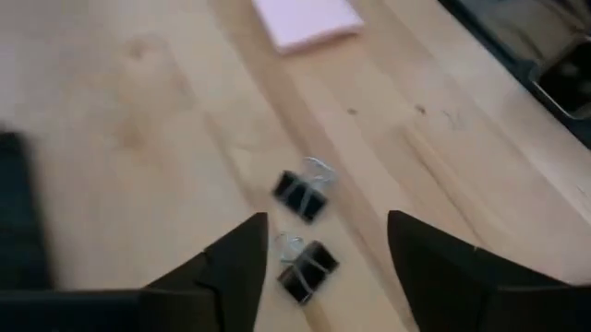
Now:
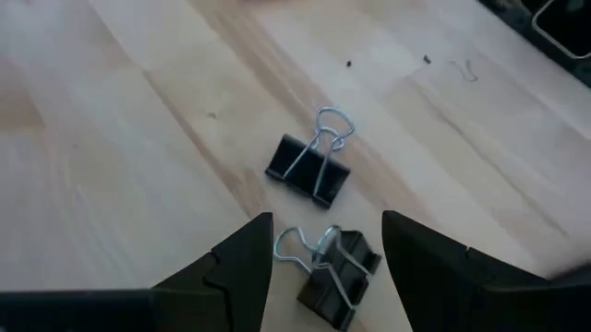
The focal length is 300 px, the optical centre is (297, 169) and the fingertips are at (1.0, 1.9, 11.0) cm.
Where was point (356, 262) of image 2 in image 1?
[318, 264]
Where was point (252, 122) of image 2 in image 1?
[270, 155]
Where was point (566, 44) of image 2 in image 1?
[562, 103]
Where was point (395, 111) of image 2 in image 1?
[381, 153]
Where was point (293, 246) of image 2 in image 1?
[281, 247]
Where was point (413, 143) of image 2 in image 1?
[389, 181]
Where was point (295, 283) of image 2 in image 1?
[277, 269]
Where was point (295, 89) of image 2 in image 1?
[305, 131]
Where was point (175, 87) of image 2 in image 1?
[223, 125]
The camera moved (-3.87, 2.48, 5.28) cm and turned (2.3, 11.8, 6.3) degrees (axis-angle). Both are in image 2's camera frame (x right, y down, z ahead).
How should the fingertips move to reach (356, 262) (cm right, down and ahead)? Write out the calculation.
Match in image 1: (318, 264)
Lens distortion: small
Without the rotation = (318, 264) rotated by (-2.3, -11.8, -6.3) degrees = (267, 278)
Disparity in x = 267 - 356 = -89 px
Pixels from centre = 267 - 297 = -30 px
Depth = (focal length * move right - pixels from centre * move ahead) / disparity = (300 * (-3.87) - (-30) * 5.28) / (-89) = (-1161 - (-158.4)) / (-89) = -1002.6 / (-89) = 11.3 cm
Right of the camera = (x - centre x) * depth / focal length = (356 - 297) * 11.3 / 300 = 2.2 cm
Down from the camera = (y - centre y) * depth / focal length = (262 - 169) * 11.3 / 300 = 3.5 cm
From the fingertips = (right, down, depth) - fingertips = (2.2, 3.5, 11.3) - (1.0, 1.9, 11.0) = (1.2, 1.6, 0.3) cm
Is that point where the fingertips would close? maybe
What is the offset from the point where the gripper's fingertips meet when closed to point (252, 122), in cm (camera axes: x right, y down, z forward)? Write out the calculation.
Match in image 1: (270, 155)
Lens distortion: small
Without the rotation = (270, 155) rotated by (-2.3, -11.8, -6.3) degrees = (205, 173)
Disparity in y = 173 - 122 = 51 px
Pixels from centre = 173 - 169 = 4 px
Depth = (focal length * move down - pixels from centre * move ahead) / disparity = (300 * 2.48 - 4 * 5.28) / 51 = (744 - 21.12) / 51 = 722.88 / 51 = 14.2 cm
Right of the camera = (x - centre x) * depth / focal length = (252 - 297) * 14.2 / 300 = -2.1 cm
Down from the camera = (y - centre y) * depth / focal length = (122 - 169) * 14.2 / 300 = -2.2 cm
From the fingertips = (right, down, depth) - fingertips = (-2.1, -2.2, 14.2) - (1.0, 1.9, 11.0) = (-3.1, -4.1, 3.2) cm
Is that point where the fingertips would close? no
